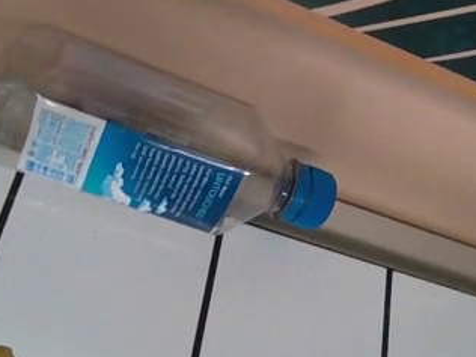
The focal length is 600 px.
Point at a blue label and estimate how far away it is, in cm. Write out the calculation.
Location: (121, 164)
Edge pixels: (30, 134), (230, 200)
Span in pixels = √((230 − 30)² + (200 − 134)²) = 211 px
Physical span ≈ 8.9 cm
Depth = focal length × physical span ÷ span in pixels = 600 × 8.9 ÷ 211 = 25.3 cm
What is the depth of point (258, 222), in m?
0.311
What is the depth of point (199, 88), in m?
0.275
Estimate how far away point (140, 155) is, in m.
0.249
